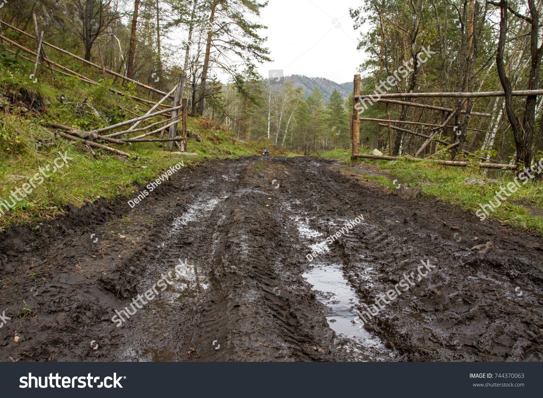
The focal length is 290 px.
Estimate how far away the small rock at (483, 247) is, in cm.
352.3
